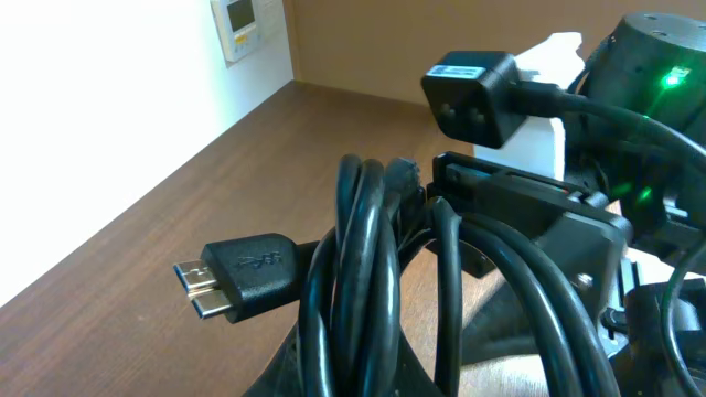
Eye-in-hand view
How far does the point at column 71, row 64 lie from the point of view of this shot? Approx. 49.8 centimetres
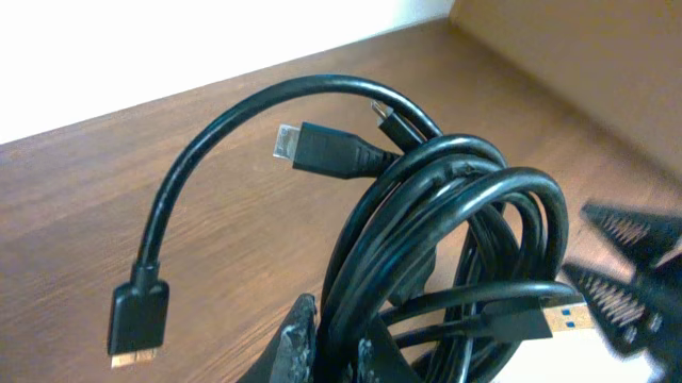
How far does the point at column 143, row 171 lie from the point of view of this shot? Approx. 45.6 centimetres
